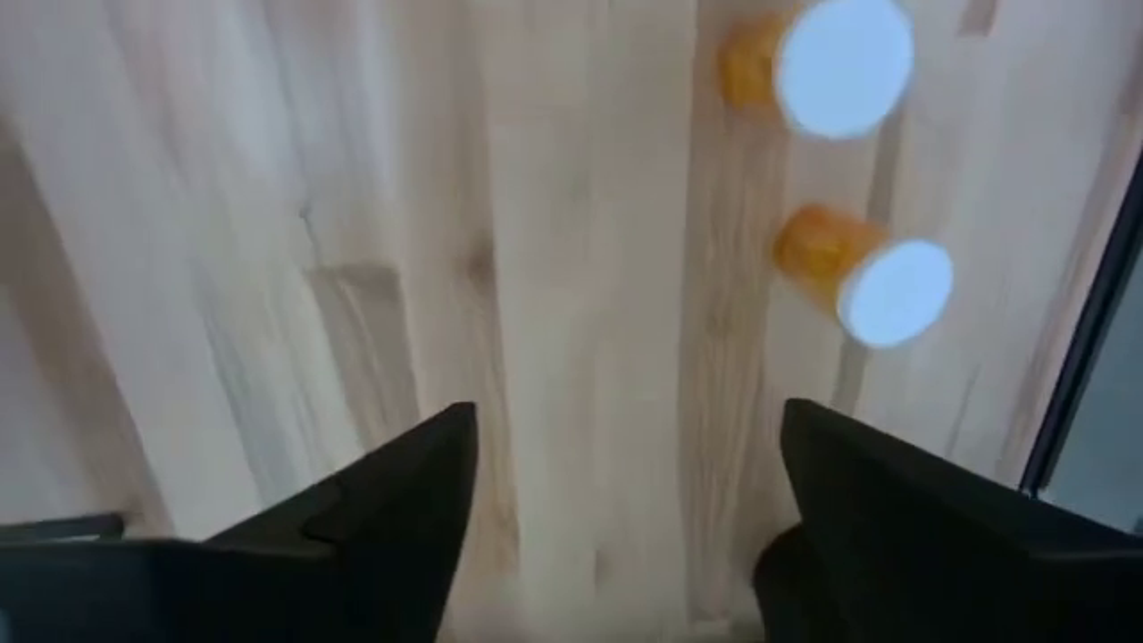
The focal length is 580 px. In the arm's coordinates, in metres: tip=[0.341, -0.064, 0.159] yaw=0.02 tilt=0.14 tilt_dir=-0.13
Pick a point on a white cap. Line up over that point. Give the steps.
White cap: at (899, 286)
Going straight down, the gripper lands at: (551, 240)
Error right in the image ≈ 0.125 m
Error up in the image ≈ -0.007 m
Image right, in the arm's axes = (cos(yaw), sin(yaw)) = (cos(0.02), sin(0.02)) = (1.000, 0.020)
Image up, in the arm's axes = (-sin(yaw), cos(yaw)) = (-0.020, 1.000)
Move = error right × image right + error up × image up = 0.125 × (1.000, 0.020) + (-0.007) × (-0.020, 1.000) = (0.125, -0.005) m
New position = tip + move = (0.341, -0.064) + (0.125, -0.005) = (0.466, -0.069) m
Distance to move = √(0.125² + (-0.005)²) = 0.125 m
Lined up already (within 0.02 m)? 0.125 ≥ 0.02, so no
